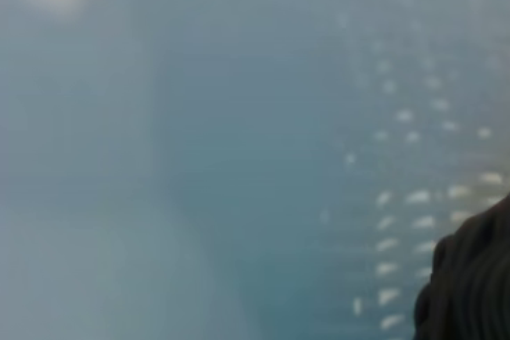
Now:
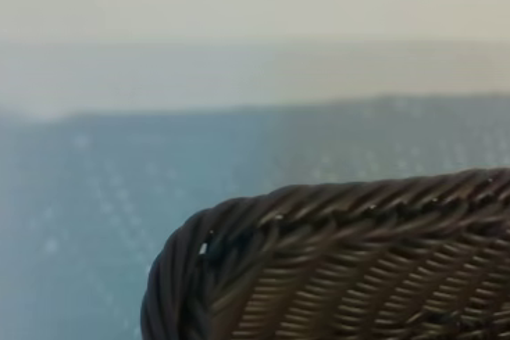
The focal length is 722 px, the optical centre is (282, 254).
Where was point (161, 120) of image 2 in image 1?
out of view
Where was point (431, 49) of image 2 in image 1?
out of view
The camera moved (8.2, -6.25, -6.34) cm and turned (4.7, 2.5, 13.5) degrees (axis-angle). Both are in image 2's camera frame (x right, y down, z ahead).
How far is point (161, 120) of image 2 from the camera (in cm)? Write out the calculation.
In image 1: out of view, so can't triangulate
Depth by eye ≈ 34.7 cm
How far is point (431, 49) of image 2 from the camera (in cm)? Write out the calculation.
In image 1: out of view, so can't triangulate
Depth by eye ≈ 43.4 cm
